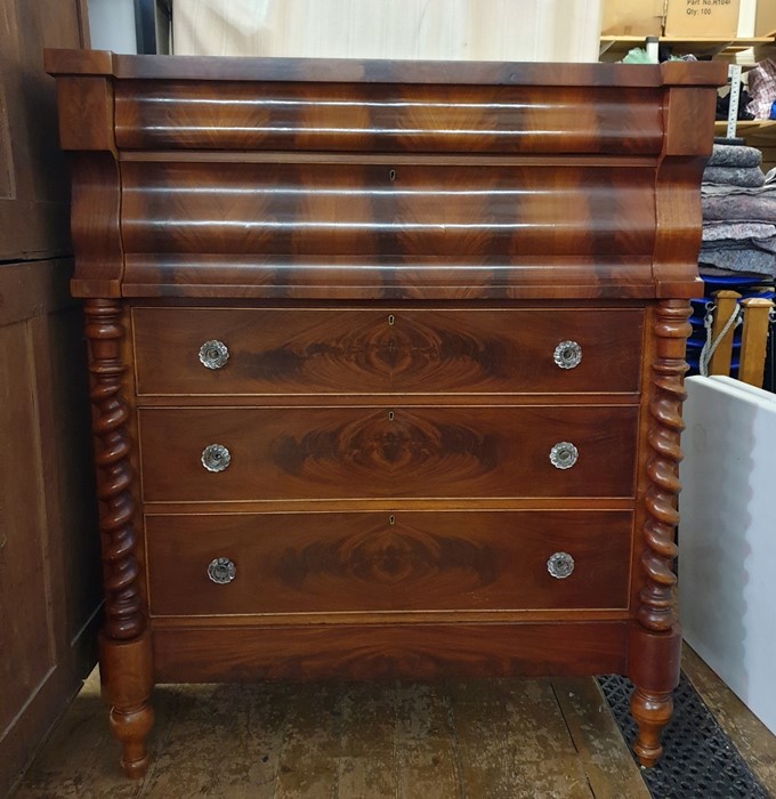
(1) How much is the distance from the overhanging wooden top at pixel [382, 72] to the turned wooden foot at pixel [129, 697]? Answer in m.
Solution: 1.27 metres
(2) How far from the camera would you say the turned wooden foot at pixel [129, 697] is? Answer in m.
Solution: 2.31 metres
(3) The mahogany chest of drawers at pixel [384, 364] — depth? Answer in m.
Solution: 2.26 metres
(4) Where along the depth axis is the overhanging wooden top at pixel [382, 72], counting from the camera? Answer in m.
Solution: 2.14 metres
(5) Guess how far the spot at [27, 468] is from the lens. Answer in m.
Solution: 2.24 metres
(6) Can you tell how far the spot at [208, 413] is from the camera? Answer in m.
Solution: 2.26 metres
